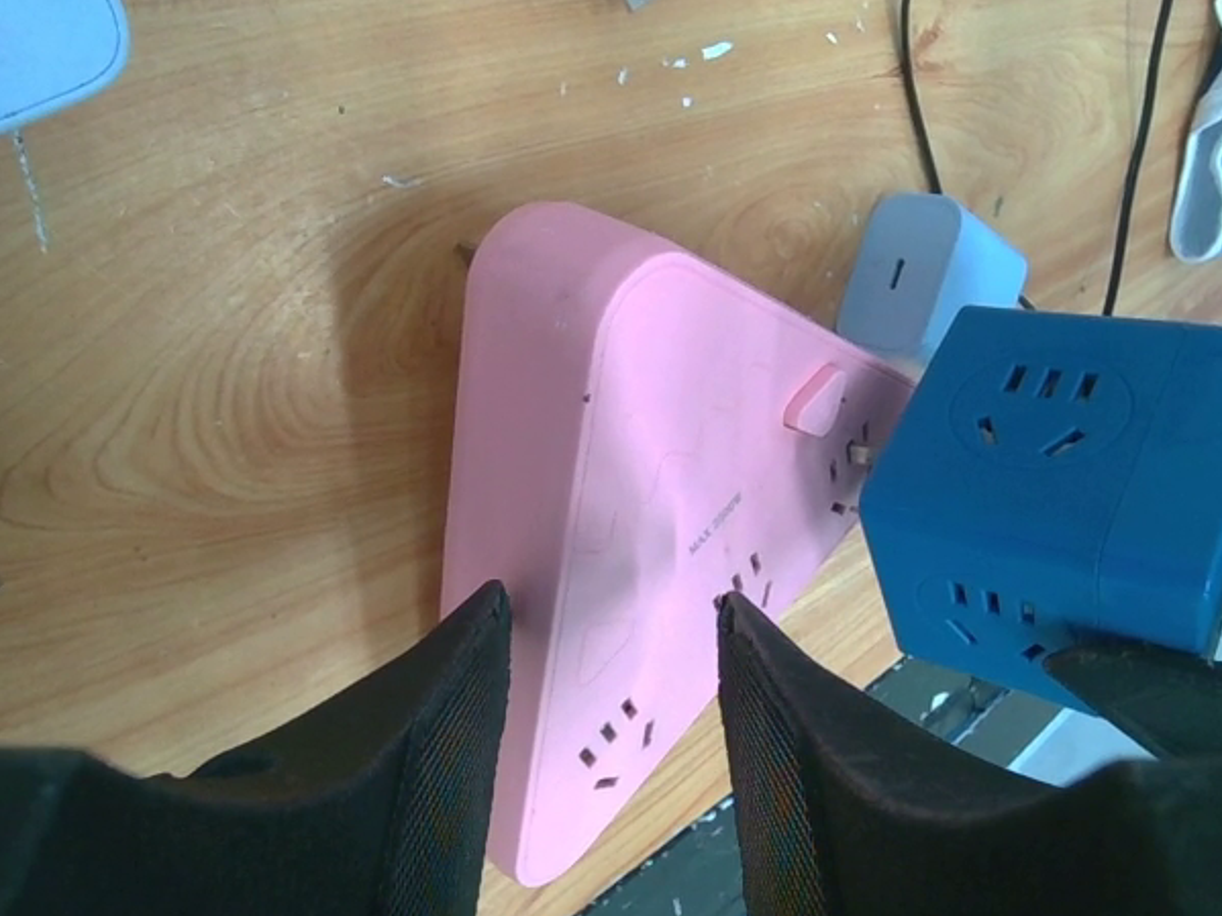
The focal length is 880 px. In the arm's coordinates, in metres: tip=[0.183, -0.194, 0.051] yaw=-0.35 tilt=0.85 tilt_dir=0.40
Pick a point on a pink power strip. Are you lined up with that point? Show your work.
Pink power strip: at (668, 406)
Going straight down, the gripper lands at: (611, 595)
Error right in the picture ≈ 0.006 m
Error up in the picture ≈ 0.033 m
Picture right, in the arm's axes = (cos(yaw), sin(yaw)) = (cos(-0.35), sin(-0.35)) = (0.939, -0.343)
Picture up, in the arm's axes = (-sin(yaw), cos(yaw)) = (0.343, 0.939)
Move = error right × picture right + error up × picture up = 0.006 × (0.939, -0.343) + 0.033 × (0.343, 0.939) = (0.017, 0.029) m
Goal = tip + move = (0.183, -0.194) + (0.017, 0.029) = (0.200, -0.165) m
Length of the move = √(0.017² + 0.029²) = 0.034 m
Lined up (within 0.02 m)? 0.034 ≥ 0.02, so no
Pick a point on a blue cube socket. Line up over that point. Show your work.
Blue cube socket: at (1065, 488)
Going straight down, the gripper lands at: (611, 595)
Error right in the picture ≈ 0.066 m
Error up in the picture ≈ 0.018 m
Picture right, in the arm's axes = (cos(yaw), sin(yaw)) = (cos(-0.35), sin(-0.35)) = (0.939, -0.343)
Picture up, in the arm's axes = (-sin(yaw), cos(yaw)) = (0.343, 0.939)
Move = error right × picture right + error up × picture up = 0.066 × (0.939, -0.343) + 0.018 × (0.343, 0.939) = (0.068, -0.006) m
Goal = tip + move = (0.183, -0.194) + (0.068, -0.006) = (0.251, -0.200) m
Length of the move = √(0.068² + (-0.006)²) = 0.068 m
Already lined up (within 0.02 m)? 0.068 ≥ 0.02, so no
